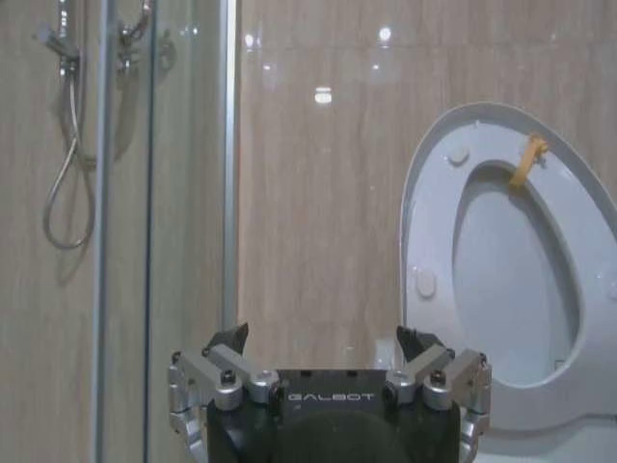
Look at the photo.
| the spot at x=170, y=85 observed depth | 0.589 metres |
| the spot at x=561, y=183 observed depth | 0.544 metres |
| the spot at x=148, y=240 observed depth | 0.507 metres |
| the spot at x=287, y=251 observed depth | 0.881 metres |
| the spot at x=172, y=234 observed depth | 0.593 metres |
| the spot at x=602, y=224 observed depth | 0.516 metres |
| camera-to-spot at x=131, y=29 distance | 0.513 metres |
